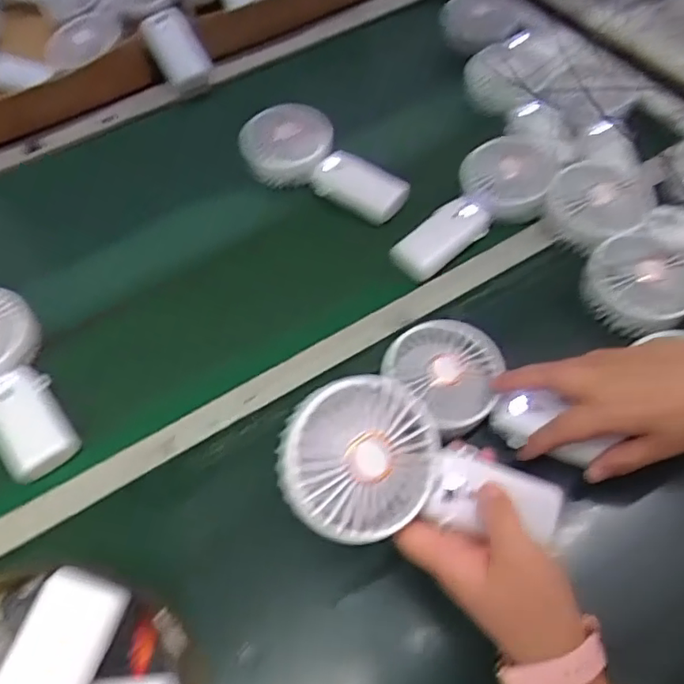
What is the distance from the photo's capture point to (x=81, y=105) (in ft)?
2.359

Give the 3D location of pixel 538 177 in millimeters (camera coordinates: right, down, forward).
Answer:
(186, -155, 581)

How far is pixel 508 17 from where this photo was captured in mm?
700

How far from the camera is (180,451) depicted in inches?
19.46

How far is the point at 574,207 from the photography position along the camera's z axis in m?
0.541

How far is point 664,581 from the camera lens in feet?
1.675

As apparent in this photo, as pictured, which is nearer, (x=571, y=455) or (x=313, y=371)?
(x=571, y=455)

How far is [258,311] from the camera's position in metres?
0.649

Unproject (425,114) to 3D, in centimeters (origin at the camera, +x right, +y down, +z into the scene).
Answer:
(9.8, -26.5, 71.9)

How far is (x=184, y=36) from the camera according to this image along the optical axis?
72.5cm

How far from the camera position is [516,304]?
0.537 metres

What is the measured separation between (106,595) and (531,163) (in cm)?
50.5

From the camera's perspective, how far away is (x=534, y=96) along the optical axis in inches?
25.23

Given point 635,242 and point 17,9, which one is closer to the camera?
point 635,242

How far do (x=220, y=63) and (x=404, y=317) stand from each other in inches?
16.64

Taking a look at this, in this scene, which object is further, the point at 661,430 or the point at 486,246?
the point at 486,246

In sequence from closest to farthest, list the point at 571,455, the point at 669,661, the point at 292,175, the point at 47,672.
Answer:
the point at 47,672
the point at 571,455
the point at 669,661
the point at 292,175

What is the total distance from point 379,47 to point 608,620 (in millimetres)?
704

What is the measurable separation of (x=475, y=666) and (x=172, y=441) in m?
0.280

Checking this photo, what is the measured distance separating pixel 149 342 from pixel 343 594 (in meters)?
0.329

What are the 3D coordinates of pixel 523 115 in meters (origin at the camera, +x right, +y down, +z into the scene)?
(0.186, -0.232, 0.632)

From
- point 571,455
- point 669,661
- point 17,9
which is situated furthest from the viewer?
point 17,9

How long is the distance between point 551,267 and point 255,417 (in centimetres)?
29.3
